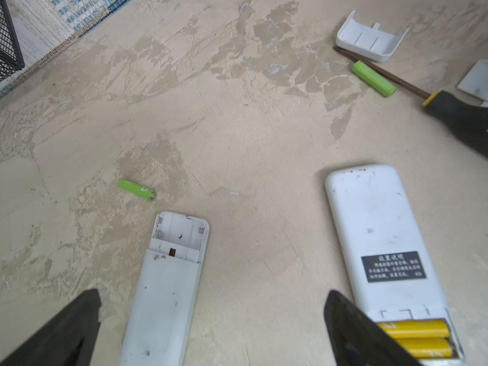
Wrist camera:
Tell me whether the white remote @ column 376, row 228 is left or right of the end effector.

right

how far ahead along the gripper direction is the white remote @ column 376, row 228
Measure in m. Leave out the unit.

0.077

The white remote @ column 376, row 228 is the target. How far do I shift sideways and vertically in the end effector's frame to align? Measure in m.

right 0.129, then down 0.029

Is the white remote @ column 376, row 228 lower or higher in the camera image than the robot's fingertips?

higher

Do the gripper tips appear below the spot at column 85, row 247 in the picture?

yes

